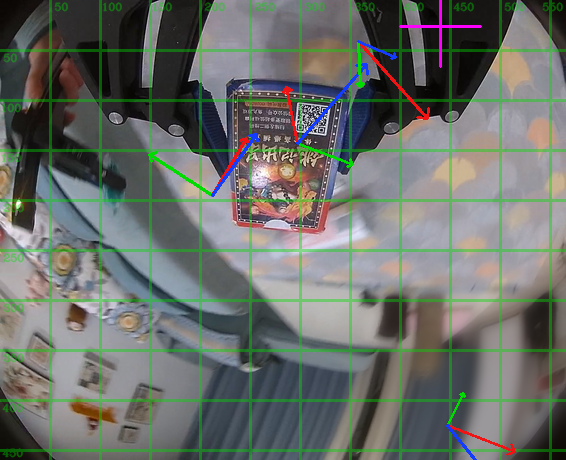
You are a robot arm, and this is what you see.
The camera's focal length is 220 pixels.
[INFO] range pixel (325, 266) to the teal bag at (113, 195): 37.2 cm
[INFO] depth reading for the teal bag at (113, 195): 19.5 cm
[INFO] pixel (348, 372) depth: 167.9 cm
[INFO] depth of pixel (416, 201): 23.6 cm
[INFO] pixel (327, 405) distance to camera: 150.0 cm
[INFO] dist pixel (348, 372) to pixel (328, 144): 223.1 cm
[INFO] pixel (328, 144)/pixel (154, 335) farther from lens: pixel (154, 335)
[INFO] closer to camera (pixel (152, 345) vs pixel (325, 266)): pixel (325, 266)
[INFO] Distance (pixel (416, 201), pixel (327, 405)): 215.1 cm
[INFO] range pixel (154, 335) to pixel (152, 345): 10.5 cm
